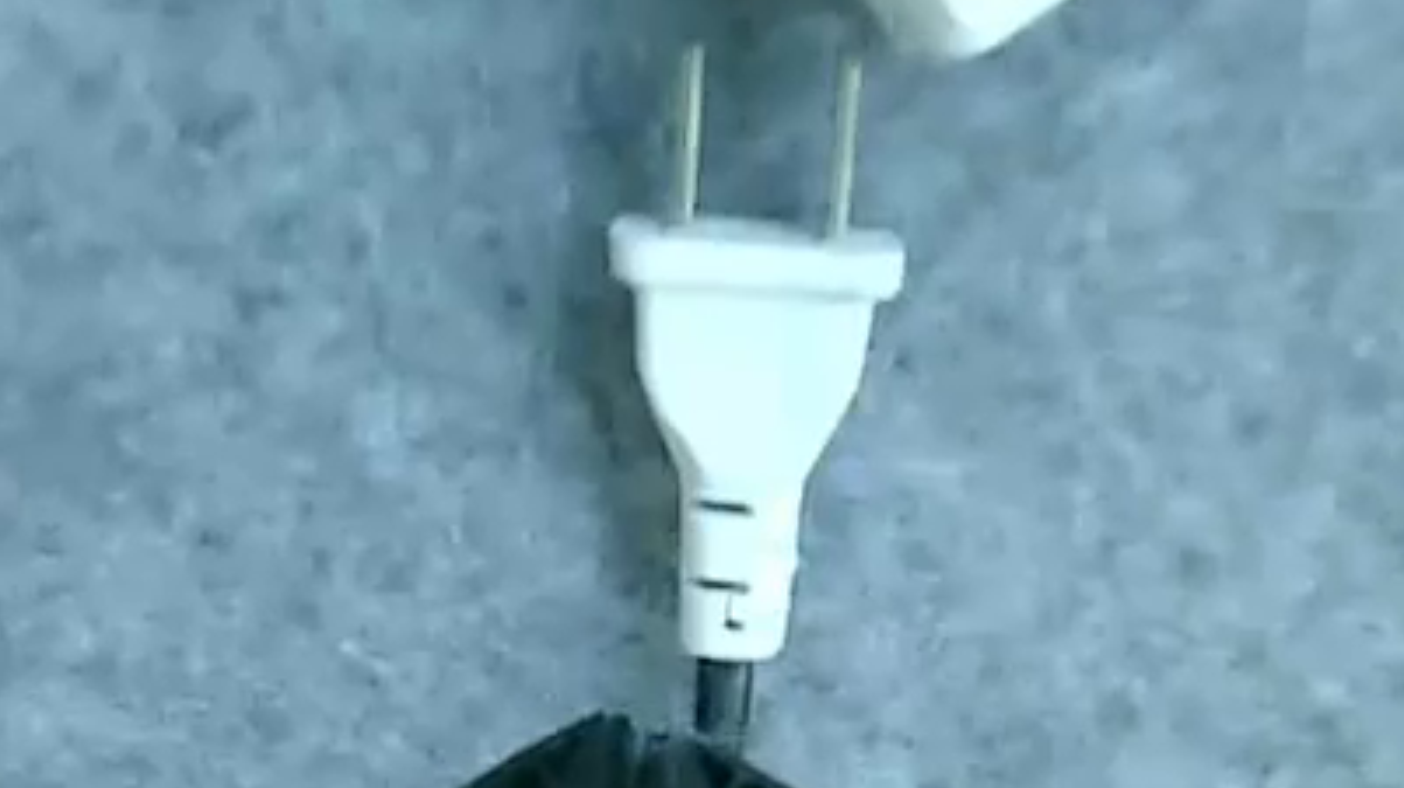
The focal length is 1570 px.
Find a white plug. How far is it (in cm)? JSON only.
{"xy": [751, 306], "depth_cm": 12.9}
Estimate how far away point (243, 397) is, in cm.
14.0
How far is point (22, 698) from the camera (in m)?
0.147
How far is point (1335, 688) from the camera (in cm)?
14.9
